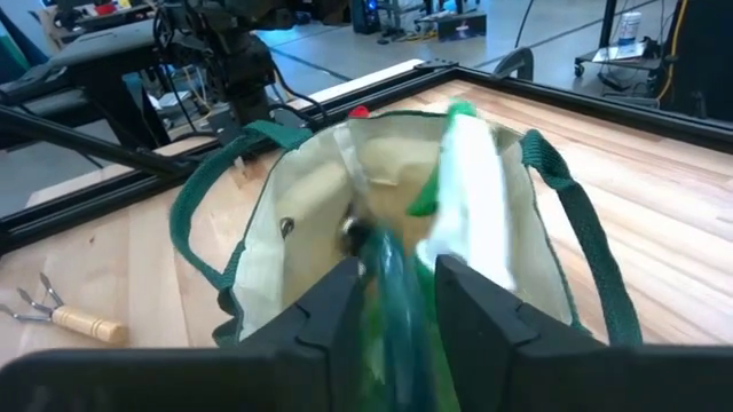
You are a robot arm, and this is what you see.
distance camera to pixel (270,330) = 6 centimeters
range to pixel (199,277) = 36 centimeters
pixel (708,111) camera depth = 195 centimeters
